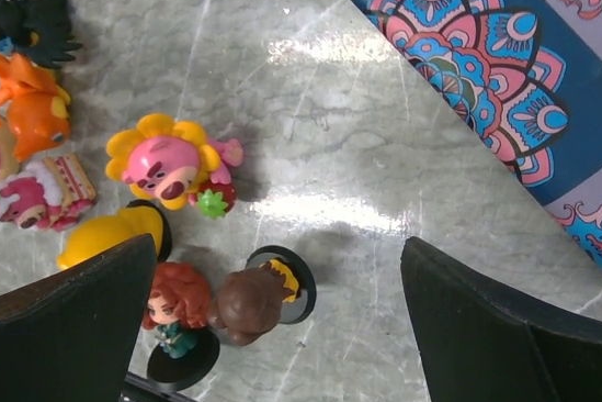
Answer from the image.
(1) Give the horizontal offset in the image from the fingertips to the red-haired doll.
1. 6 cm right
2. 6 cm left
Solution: 2
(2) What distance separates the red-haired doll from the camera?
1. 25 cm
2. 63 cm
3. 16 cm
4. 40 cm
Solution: 1
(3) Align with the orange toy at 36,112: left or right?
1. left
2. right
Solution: 1
